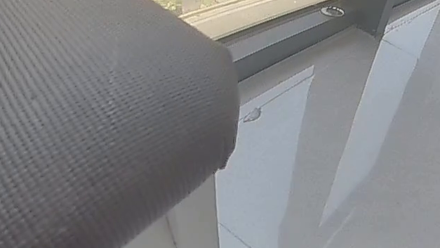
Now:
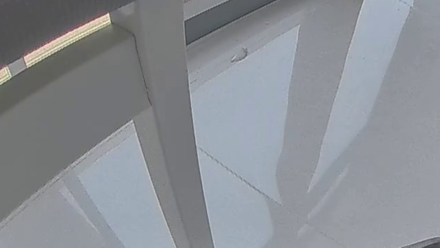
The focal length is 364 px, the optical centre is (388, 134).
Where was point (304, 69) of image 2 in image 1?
[314, 128]
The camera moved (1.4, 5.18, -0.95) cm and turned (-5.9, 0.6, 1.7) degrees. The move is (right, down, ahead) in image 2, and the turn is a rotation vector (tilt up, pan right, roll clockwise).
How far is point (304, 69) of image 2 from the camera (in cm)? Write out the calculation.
Same point in image 1: (314, 128)
Lens distortion: small
Without the rotation = (314, 128) rotated by (5.9, -0.6, -1.7) degrees = (309, 93)
Parallax in y = 93 - 69 = 24 px
Pixels from centre = 93 - 134 = -41 px
Depth = (focal length × move down - pixels from centre × move ahead) / parallax = (364 × 5.18 - (-41) × (-0.95)) / 24 = (1885.52 - 38.95) / 24 = 1846.57 / 24 = 76.9 cm
